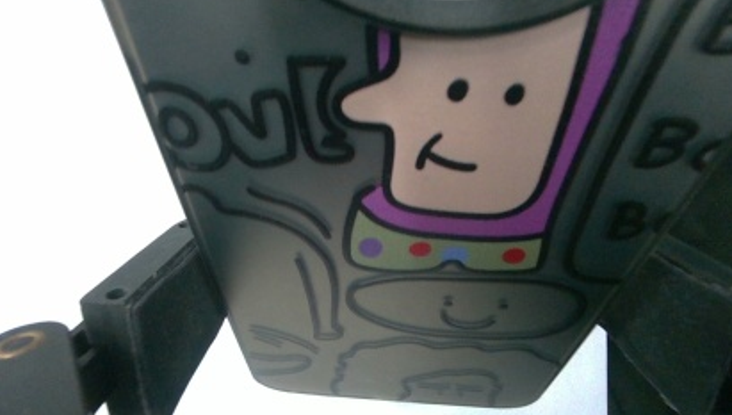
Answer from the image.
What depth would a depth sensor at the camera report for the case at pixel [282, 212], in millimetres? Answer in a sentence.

From where the picture was taken, the case at pixel [282, 212] is about 60 mm away.

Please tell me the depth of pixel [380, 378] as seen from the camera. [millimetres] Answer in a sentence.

From the lens, pixel [380, 378] is about 93 mm away.

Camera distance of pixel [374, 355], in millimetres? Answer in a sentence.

The distance between the camera and pixel [374, 355] comes out to 85 mm.

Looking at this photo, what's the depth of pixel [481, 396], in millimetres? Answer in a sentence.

From where the picture was taken, pixel [481, 396] is about 98 mm away.

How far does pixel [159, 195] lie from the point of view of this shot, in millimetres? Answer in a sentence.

Pixel [159, 195] is at a depth of 158 mm.

